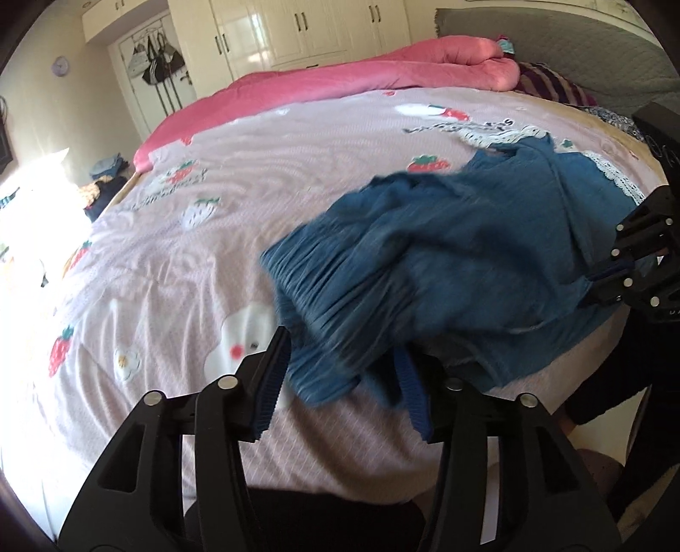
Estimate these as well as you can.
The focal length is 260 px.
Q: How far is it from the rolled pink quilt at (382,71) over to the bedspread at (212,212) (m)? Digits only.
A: 0.693
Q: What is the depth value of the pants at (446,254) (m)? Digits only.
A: 0.113
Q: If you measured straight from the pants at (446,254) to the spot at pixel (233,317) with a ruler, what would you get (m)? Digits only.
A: 0.147
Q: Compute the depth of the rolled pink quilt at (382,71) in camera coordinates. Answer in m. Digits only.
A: 0.624
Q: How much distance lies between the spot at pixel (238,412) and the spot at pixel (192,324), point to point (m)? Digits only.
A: 0.140
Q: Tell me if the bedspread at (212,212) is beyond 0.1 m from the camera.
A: yep
